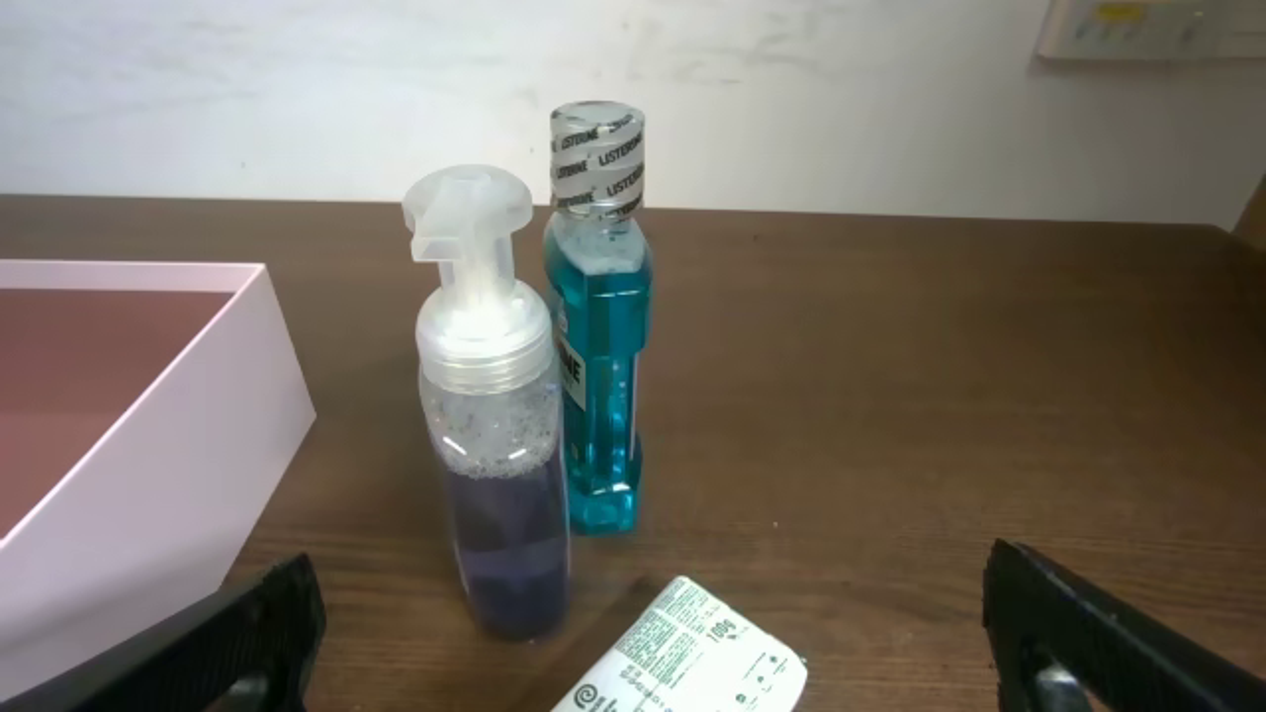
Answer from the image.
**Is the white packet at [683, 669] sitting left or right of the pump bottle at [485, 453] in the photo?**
right

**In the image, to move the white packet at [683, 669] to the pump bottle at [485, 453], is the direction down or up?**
up

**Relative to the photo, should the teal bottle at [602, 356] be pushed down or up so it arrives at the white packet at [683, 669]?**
down

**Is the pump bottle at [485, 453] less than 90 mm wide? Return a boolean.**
true

